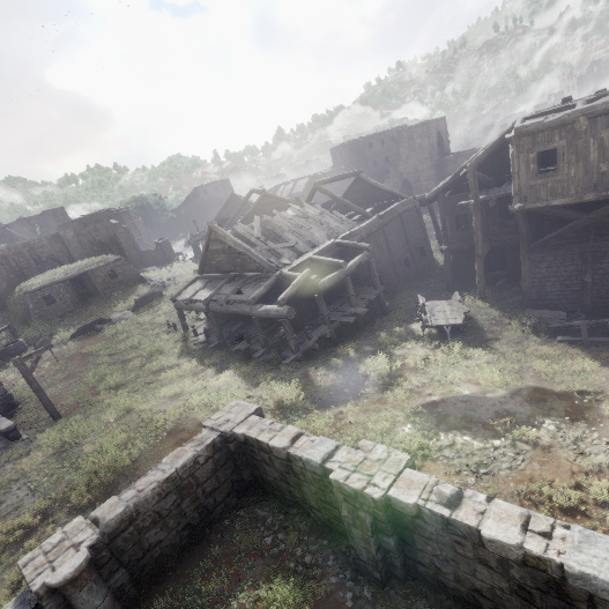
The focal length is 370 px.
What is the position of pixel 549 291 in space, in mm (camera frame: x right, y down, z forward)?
(12253, -627, 17687)

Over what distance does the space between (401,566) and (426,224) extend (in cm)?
3769

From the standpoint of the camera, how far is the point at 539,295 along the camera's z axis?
18030mm

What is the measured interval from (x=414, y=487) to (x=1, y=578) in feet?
36.6

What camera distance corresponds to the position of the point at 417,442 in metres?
11.1

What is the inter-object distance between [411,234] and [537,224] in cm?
1123

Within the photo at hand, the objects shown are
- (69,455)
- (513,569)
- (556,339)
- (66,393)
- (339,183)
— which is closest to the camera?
(513,569)

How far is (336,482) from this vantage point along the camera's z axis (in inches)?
292

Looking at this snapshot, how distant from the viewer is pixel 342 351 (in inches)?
677

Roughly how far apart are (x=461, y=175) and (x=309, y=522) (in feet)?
56.1

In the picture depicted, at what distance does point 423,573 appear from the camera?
720cm

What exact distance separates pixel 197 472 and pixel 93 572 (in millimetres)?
2827

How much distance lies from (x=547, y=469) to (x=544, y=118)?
1267 centimetres

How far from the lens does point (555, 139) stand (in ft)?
45.2

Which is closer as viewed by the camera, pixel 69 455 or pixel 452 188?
pixel 69 455

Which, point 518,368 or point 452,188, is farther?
point 452,188

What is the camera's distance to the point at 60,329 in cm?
2907

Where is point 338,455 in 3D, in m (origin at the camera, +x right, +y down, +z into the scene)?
(0.77, 3.41, 8.14)

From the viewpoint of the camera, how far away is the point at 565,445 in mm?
9836

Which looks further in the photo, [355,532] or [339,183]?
[339,183]

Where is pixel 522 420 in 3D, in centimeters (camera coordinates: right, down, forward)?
(699, 370, 1120)

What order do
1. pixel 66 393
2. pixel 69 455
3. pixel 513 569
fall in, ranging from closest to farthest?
pixel 513 569 → pixel 69 455 → pixel 66 393

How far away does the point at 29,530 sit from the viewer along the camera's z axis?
36.8 ft
